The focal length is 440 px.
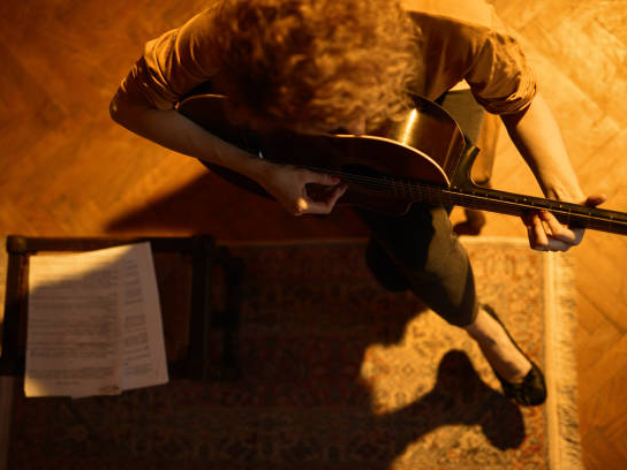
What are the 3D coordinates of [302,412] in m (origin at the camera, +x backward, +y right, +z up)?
(-1.42, -0.04, -0.57)

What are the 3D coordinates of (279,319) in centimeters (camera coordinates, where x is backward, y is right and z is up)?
(-149, -11, -29)

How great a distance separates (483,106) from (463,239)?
579 mm

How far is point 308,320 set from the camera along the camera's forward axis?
148cm

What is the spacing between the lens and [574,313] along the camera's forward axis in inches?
55.3

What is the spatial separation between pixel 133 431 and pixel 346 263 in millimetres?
900

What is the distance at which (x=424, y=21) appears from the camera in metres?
0.74

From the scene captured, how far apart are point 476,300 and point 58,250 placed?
113 cm

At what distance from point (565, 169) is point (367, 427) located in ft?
3.09

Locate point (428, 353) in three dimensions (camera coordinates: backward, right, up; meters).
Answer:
(-1.41, 0.36, -0.37)

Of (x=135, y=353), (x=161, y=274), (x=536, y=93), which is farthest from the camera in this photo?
(x=161, y=274)

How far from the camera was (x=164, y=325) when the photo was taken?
4.23 ft

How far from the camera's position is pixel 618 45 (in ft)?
4.90

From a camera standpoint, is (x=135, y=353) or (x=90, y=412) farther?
(x=90, y=412)

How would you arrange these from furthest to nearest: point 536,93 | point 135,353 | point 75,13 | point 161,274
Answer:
point 75,13 > point 161,274 > point 135,353 > point 536,93

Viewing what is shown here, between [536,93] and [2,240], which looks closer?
[536,93]

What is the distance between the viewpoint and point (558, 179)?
936 mm

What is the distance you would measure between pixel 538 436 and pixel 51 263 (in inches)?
60.1

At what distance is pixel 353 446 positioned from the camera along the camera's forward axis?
138cm

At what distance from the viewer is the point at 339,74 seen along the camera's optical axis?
0.62m

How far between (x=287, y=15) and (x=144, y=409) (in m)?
1.34

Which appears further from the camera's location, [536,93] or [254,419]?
[254,419]

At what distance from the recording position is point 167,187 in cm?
162
